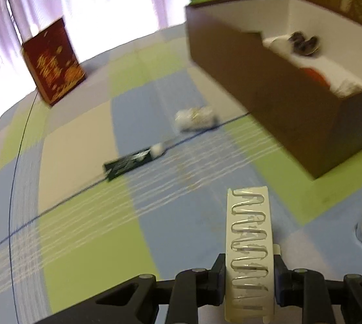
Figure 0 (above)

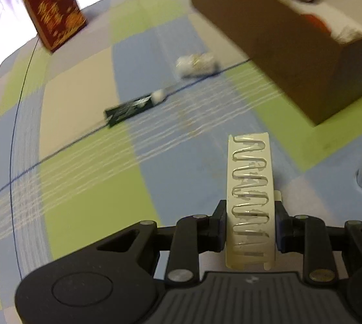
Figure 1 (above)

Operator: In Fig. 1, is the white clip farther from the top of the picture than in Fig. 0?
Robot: No.
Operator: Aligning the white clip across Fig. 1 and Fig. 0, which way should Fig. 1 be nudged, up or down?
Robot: Down.
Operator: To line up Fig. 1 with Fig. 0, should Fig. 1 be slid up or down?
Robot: Down.
